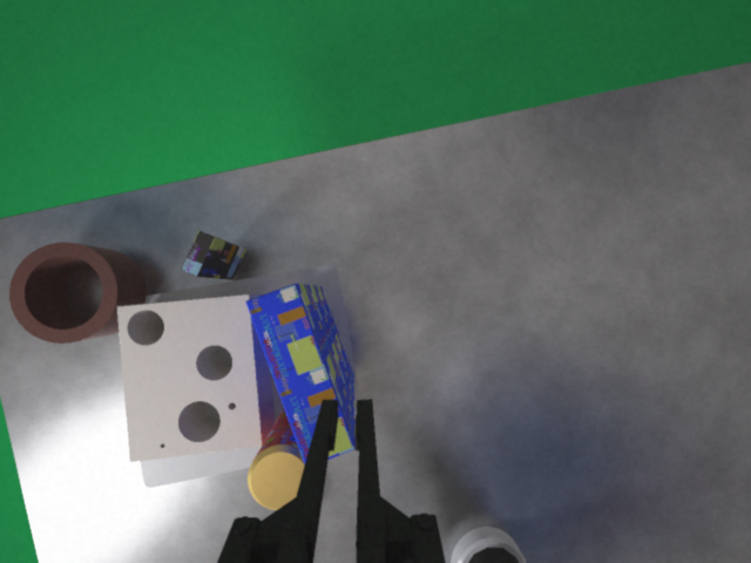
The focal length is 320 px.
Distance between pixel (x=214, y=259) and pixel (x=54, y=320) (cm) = 19.7
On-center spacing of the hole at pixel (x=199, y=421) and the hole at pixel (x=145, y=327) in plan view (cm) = 11.0
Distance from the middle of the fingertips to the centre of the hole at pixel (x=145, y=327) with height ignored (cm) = 20.8
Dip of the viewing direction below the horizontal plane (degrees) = 86
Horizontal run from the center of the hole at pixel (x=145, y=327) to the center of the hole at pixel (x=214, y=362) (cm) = 7.7
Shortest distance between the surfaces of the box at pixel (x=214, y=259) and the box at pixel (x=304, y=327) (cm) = 7.6
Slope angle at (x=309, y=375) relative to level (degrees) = 0
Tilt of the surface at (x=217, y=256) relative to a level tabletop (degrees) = 90
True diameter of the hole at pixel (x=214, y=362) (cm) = 3.6
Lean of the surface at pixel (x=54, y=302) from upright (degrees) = 0
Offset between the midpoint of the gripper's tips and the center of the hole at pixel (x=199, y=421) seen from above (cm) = 17.3
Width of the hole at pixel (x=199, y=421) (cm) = 4.2
